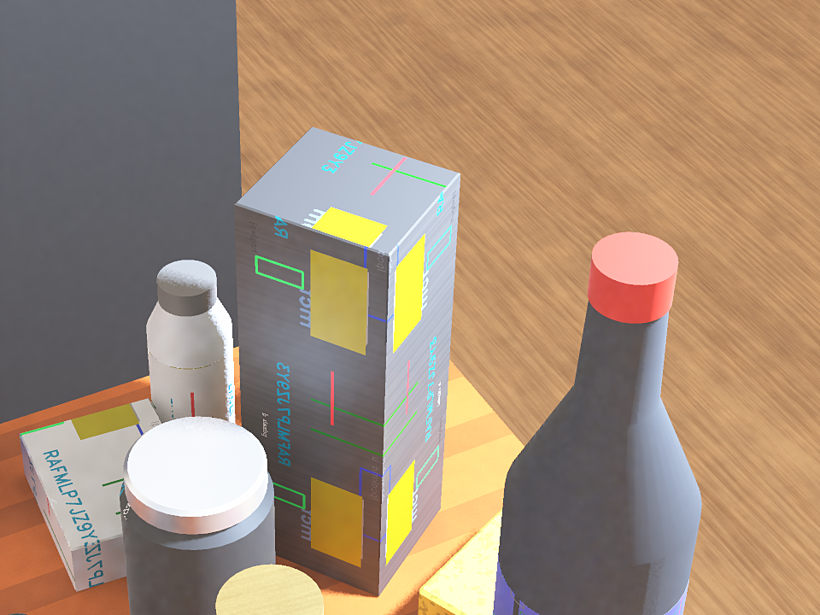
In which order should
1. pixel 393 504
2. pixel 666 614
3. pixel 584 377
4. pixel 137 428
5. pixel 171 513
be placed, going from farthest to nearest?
pixel 137 428 → pixel 393 504 → pixel 171 513 → pixel 666 614 → pixel 584 377

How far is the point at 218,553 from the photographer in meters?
0.836

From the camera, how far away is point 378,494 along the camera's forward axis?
0.883 meters

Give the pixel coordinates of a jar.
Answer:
(193, 514)

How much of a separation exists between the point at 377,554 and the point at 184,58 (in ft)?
1.488

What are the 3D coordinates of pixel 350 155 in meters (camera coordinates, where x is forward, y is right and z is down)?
(0.849, -0.027, -0.069)

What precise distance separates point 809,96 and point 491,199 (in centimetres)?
55.6

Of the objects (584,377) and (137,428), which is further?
(137,428)

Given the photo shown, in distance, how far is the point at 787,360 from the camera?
2314 mm

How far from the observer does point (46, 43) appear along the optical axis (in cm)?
117.7

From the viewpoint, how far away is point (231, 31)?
1243mm

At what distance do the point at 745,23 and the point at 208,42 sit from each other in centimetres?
184.1

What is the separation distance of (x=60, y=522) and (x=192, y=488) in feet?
0.380

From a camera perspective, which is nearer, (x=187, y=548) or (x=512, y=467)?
(x=512, y=467)

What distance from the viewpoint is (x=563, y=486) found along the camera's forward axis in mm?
693

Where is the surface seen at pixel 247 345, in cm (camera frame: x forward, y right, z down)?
(86.6, -7.5, 1.7)

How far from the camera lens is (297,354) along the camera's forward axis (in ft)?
2.800

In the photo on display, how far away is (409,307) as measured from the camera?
835 mm
